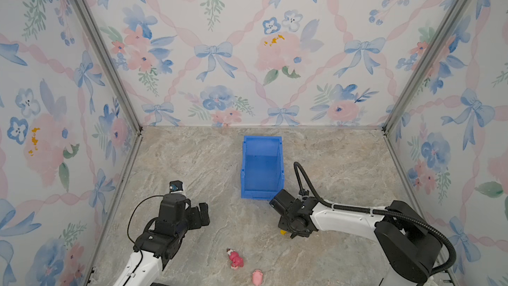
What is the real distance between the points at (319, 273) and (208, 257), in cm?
36.3
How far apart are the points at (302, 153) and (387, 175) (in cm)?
34.9
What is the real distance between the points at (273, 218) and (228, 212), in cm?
16.7
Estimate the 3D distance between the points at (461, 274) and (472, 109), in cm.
52.2
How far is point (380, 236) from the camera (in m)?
0.479
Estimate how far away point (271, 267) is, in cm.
84.1
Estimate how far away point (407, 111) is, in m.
1.121
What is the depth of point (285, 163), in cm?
110.3
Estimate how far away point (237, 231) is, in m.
0.917
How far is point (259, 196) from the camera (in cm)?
96.7
